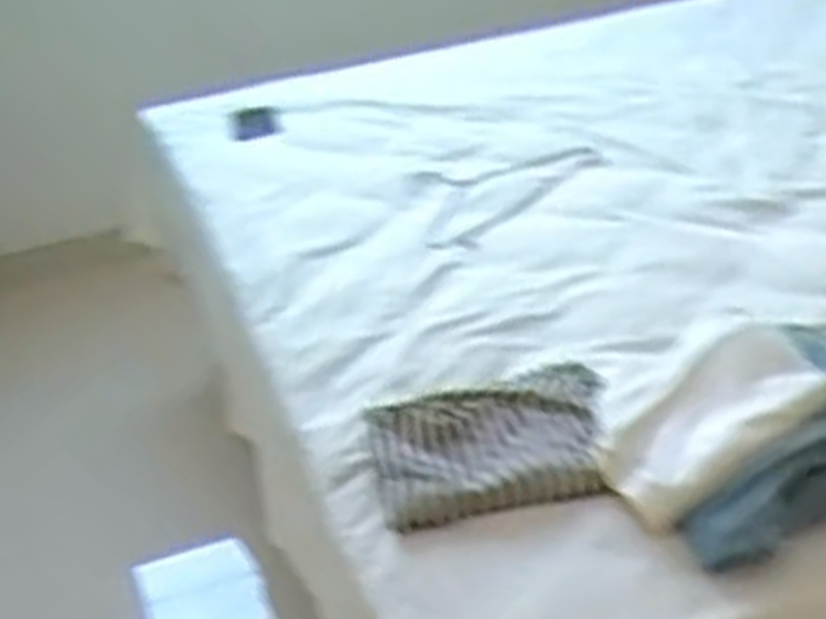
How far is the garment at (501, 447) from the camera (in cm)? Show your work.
Endpoints: (372, 470), (597, 426)
True size ≈ 22.7 cm
Apparent size = √((597 − 372)² + (470 − 426)²) = 229 px
Focal length ≈ 1270 px
Depth = focal length × true size ÷ apparent size = 1270 × 22.7 ÷ 229 = 125.9 cm
